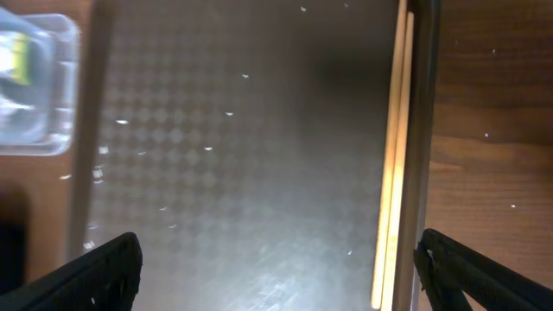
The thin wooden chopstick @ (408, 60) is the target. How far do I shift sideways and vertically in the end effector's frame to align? right by 0.101 m, up by 0.048 m
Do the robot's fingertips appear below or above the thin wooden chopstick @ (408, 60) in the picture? below
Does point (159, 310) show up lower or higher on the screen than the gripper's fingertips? lower
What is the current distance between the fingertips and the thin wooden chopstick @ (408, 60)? 0.188 m
